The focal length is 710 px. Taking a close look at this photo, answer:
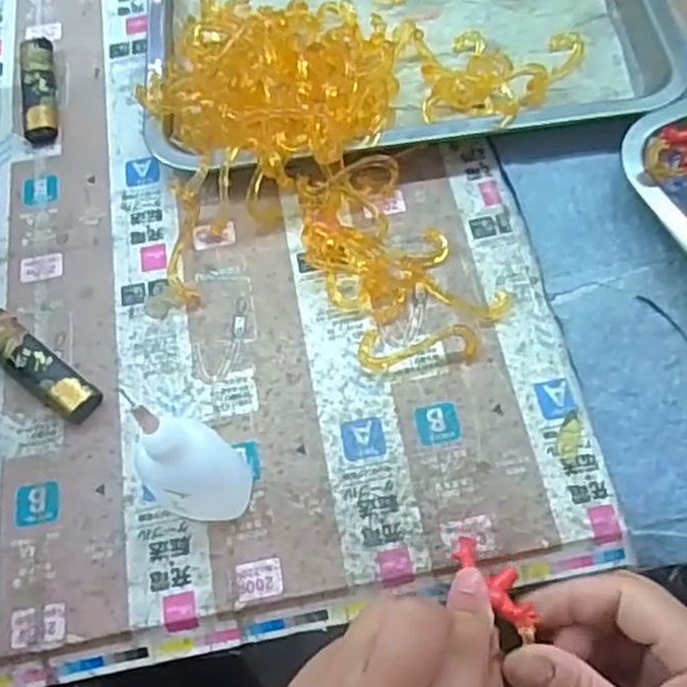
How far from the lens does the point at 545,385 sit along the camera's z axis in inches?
13.41

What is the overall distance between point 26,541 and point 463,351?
8.73 inches

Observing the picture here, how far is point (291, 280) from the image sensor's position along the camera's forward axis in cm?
38.1

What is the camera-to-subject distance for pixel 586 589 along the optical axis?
0.274 meters

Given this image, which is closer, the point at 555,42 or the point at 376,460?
the point at 376,460

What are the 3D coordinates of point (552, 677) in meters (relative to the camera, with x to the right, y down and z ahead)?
(0.074, 0.119, 0.245)

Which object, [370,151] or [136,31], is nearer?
[370,151]

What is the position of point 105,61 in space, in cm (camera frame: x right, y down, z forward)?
(-15.1, -17.9, 47.0)

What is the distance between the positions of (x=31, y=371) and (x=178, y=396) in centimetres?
7.1

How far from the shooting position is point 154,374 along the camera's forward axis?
0.362 metres

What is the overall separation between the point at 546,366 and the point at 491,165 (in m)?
0.126

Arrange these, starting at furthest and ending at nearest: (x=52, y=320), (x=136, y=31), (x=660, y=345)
(x=136, y=31), (x=52, y=320), (x=660, y=345)

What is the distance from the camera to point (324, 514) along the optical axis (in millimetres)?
321

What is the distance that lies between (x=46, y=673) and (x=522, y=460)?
0.750 feet

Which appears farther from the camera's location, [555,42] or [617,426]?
[555,42]

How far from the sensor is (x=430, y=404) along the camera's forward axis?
342mm

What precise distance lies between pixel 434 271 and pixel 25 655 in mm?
261

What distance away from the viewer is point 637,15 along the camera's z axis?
0.443m

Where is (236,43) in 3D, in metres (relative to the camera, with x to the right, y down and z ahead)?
(-0.058, -0.164, 0.403)

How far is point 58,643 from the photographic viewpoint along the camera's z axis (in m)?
0.306

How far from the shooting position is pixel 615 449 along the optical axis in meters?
0.320

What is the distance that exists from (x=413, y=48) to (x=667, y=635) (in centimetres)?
34.8

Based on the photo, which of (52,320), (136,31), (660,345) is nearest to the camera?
(660,345)
